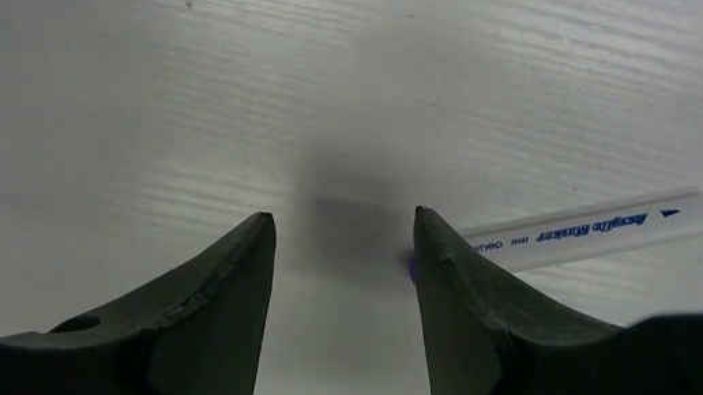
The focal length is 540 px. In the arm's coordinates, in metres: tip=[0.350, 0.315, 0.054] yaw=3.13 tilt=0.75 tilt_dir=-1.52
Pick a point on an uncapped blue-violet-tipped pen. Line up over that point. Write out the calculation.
Uncapped blue-violet-tipped pen: at (605, 224)
Where the gripper would land: (350, 204)
Offset right in the image ≈ 0.080 m
Offset up in the image ≈ -0.006 m
Image right, in the arm's axes = (cos(yaw), sin(yaw)) = (cos(3.13), sin(3.13)) = (-1.000, 0.012)
Image up, in the arm's axes = (-sin(yaw), cos(yaw)) = (-0.012, -1.000)
Move = offset right × image right + offset up × image up = 0.080 × (-1.000, 0.012) + (-0.006) × (-0.012, -1.000) = (-0.080, 0.007) m
New position = tip + move = (0.350, 0.315) + (-0.080, 0.007) = (0.270, 0.322) m
Distance to move = √((-0.080)² + 0.007²) = 0.080 m
Lined up to begin with (within 0.02 m)? 0.080 ≥ 0.02, so no
